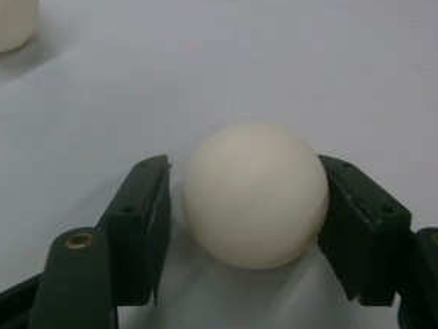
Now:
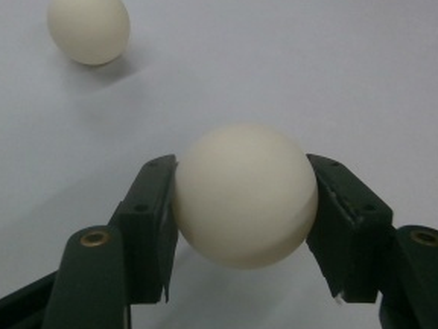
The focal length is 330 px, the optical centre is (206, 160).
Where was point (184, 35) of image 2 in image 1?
[120, 6]
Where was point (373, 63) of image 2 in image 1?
[362, 9]
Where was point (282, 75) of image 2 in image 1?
[245, 36]
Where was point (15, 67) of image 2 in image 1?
out of view
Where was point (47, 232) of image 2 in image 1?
out of view
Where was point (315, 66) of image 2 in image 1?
[288, 21]
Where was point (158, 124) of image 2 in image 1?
[82, 114]
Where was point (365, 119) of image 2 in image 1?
[358, 76]
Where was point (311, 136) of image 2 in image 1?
[286, 105]
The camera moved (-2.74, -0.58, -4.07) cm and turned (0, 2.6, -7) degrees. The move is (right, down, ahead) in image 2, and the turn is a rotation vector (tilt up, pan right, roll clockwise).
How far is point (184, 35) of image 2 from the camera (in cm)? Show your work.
In image 1: (120, 6)
Lens distortion: small
With the camera's turn undone = (120, 6) rotated by (0, -2.6, 7) degrees = (124, -6)
Disparity in x = 124 − 184 = -60 px
Pixels from centre = 124 − 206 = -82 px
Depth = (focal length × move right − pixels from centre × move ahead) / disparity = (330 × (-2.74) − (-82) × (-4.07)) / (-60) = (-904.2 − 333.74) / (-60) = -1237.94 / (-60) = 20.6 cm
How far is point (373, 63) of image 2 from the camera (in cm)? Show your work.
In image 1: (362, 9)
Lens distortion: small
With the camera's turn undone = (362, 9) rotated by (0, -2.6, 7) degrees = (361, 31)
Disparity in y = 31 − 63 = -32 px
Pixels from centre = 31 − 160 = -129 px
Depth = (focal length × move down − pixels from centre × move ahead) / disparity = (330 × (-0.58) − (-129) × (-4.07)) / (-32) = (-191.4 − 525.03) / (-32) = -716.43 / (-32) = 22.4 cm
